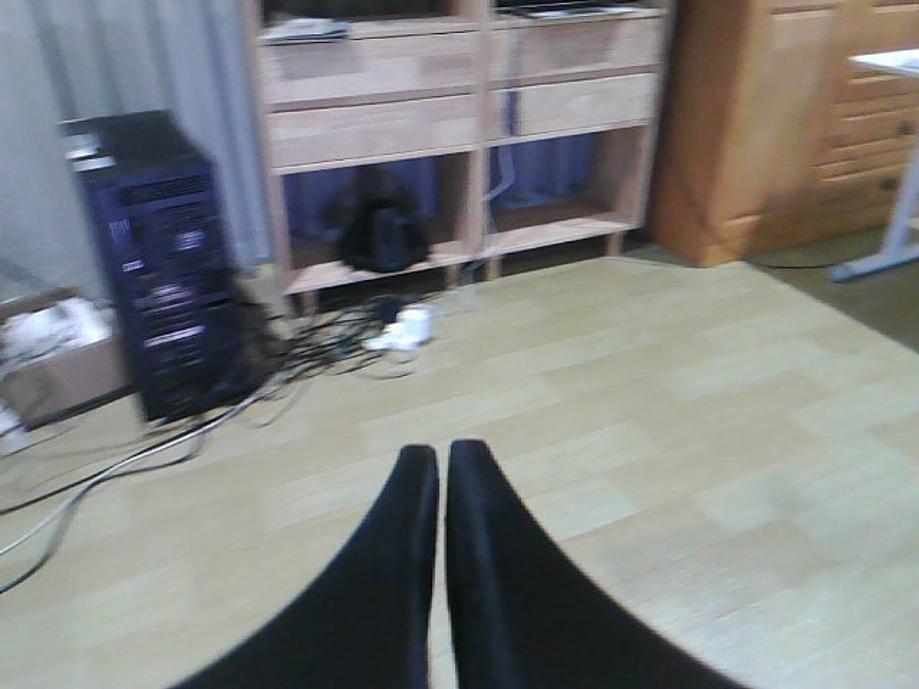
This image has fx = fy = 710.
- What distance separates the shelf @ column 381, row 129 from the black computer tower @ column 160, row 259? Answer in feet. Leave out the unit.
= 2.1
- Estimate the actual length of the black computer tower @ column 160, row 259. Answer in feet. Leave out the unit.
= 2.4
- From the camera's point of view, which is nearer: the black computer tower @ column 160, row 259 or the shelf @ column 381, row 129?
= black computer tower
